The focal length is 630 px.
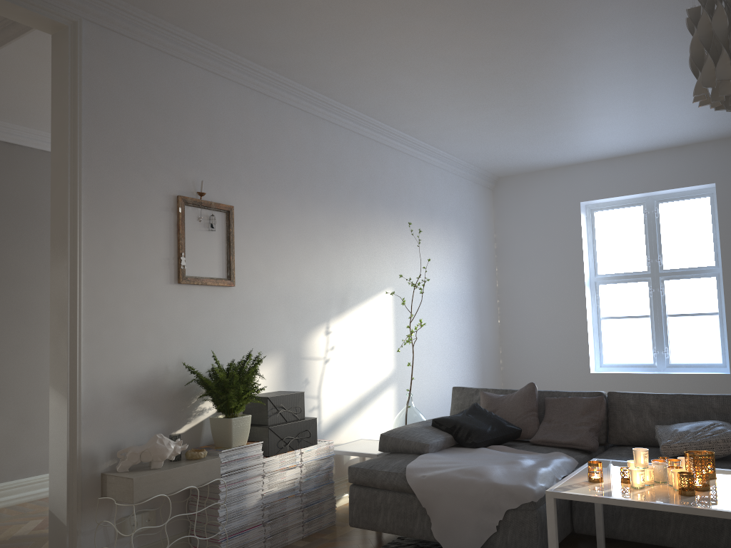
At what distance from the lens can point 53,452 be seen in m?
2.83

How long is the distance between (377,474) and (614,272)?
405cm

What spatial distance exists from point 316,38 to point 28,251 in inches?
113

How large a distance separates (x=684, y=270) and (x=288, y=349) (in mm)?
4102

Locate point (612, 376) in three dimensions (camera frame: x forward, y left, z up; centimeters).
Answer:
(614, -239, -90)

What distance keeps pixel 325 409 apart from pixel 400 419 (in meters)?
0.59

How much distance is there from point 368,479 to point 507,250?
396cm

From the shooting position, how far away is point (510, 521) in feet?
9.73

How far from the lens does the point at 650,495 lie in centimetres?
241

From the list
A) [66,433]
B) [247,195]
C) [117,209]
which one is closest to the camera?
[66,433]

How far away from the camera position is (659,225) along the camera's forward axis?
6.16m

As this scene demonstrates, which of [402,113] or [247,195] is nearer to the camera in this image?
[247,195]

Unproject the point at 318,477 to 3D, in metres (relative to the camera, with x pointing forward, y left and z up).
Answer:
(3.75, 0.28, -1.14)

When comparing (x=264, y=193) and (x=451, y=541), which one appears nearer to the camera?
(x=451, y=541)

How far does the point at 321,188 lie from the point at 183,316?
150 cm

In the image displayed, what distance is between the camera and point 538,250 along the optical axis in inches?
260

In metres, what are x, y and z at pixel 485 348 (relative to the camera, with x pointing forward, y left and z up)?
(6.47, -1.22, -0.66)

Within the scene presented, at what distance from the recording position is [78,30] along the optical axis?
2939 millimetres

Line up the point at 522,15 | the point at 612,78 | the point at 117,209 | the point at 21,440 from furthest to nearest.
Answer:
1. the point at 21,440
2. the point at 612,78
3. the point at 522,15
4. the point at 117,209

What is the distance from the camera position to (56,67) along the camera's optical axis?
117 inches

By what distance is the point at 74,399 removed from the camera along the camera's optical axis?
2.80 metres

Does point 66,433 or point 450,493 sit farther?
point 450,493

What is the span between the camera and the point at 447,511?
3.11 meters
